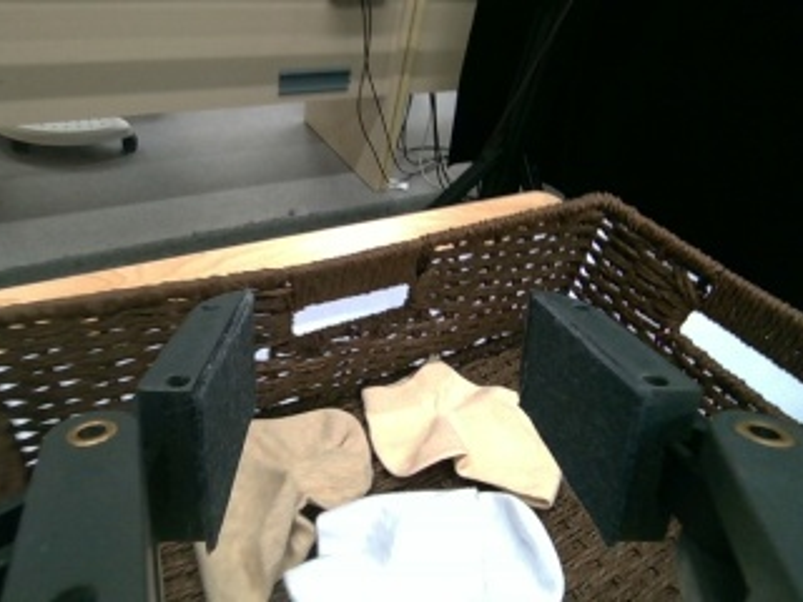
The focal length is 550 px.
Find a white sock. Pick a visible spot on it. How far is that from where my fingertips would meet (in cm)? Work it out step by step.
Where the fingertips would meet: pixel (378, 337), depth ≈ 11.4 cm
White sock: pixel (440, 553), depth ≈ 24.1 cm
Ahead = object depth − fingertip depth = 24.1 − 11.4 = 12.7 cm
Right of the fingertips ≈ 3.9 cm
Down from the fingertips ≈ 10.5 cm
Total distance = √(ahead² + right² + down²) = √(12.7² + 3.9² + 10.5²) = 16.9 cm
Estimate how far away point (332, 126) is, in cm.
195.4
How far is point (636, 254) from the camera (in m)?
0.348
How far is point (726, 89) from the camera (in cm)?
112.9
